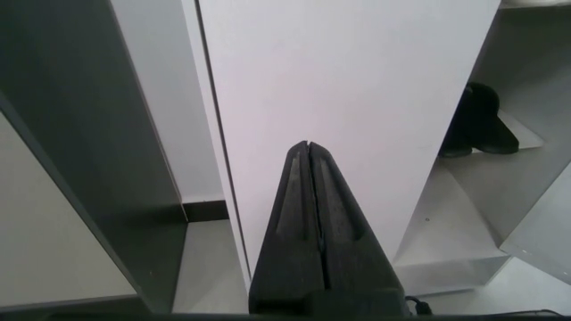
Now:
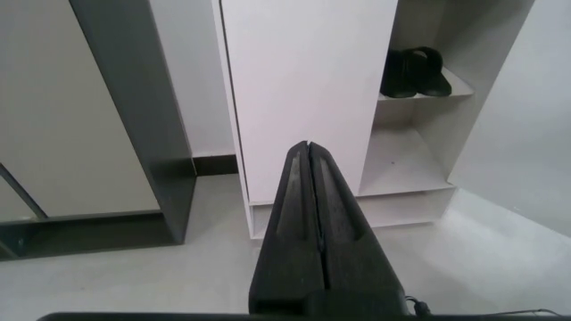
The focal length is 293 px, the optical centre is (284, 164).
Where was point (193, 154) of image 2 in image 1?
[182, 200]
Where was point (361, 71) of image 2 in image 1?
[413, 138]
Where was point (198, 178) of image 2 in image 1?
[190, 225]
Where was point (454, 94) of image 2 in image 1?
[520, 148]
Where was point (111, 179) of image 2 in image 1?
[68, 267]
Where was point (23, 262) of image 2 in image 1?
out of view
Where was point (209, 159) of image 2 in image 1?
[202, 204]
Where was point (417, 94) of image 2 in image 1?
[472, 151]
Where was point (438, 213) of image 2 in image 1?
[481, 280]
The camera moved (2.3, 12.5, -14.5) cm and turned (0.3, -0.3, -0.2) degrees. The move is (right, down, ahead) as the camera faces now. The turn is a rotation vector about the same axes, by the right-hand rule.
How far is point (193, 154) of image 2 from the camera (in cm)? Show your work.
Same point in image 1: (182, 200)
Lens distortion: small
Corrected for the turn = (182, 200) rotated by (-0.3, 0.3, 0.2) degrees = (184, 201)
Shift in y = 201 − 154 = 47 px
Pixels from centre = 201 − 164 = 37 px
Depth = (focal length × move down − pixels from centre × move ahead) ÷ shift = (293 × 12.5 − 37 × (-14.5)) ÷ 47 = (3662.5 − (-536.5)) ÷ 47 = 4199 ÷ 47 = 89.3 cm
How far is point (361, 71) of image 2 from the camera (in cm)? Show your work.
Same point in image 1: (413, 138)
Lens distortion: small
Corrected for the turn = (413, 138) rotated by (-0.3, 0.3, 0.2) degrees = (415, 140)
Shift in y = 140 − 71 = 69 px
Pixels from centre = 140 − 164 = -24 px
Depth = (focal length × move down − pixels from centre × move ahead) ÷ shift = (293 × 12.5 − (-24) × (-14.5)) ÷ 69 = (3662.5 − 348) ÷ 69 = 3314.5 ÷ 69 = 48.0 cm
